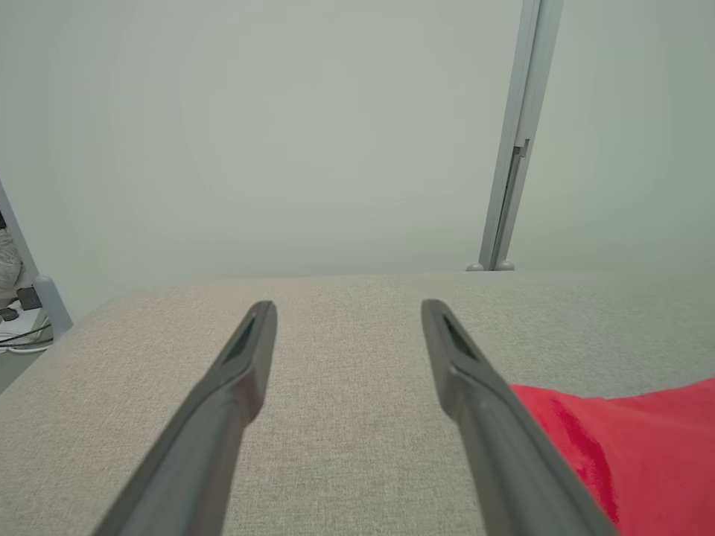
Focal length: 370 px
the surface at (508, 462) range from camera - 2.3 inches
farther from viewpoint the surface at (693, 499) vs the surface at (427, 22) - the surface at (427, 22)
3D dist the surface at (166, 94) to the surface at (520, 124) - 25.9 inches
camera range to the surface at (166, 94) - 25.6 inches
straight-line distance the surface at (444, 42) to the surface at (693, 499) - 27.1 inches
